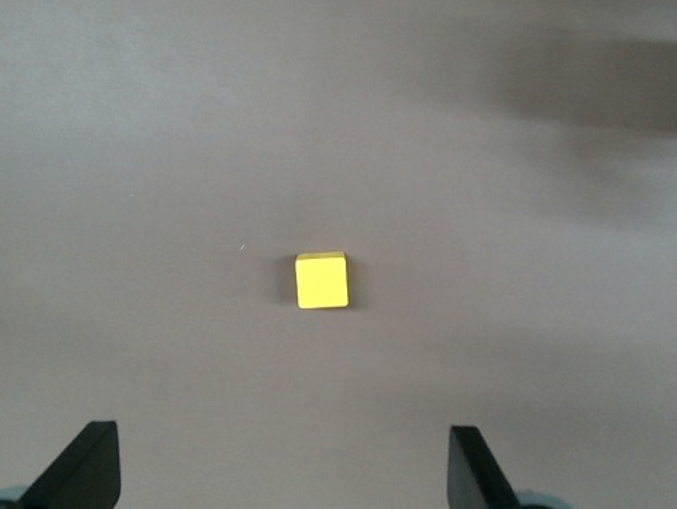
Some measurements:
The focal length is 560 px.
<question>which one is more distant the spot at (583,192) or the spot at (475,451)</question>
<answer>the spot at (583,192)</answer>
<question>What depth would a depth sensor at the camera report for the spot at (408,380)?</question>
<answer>0.626 m</answer>
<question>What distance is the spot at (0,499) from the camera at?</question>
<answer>0.117 m</answer>
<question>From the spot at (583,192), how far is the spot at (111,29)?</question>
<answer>0.527 m</answer>
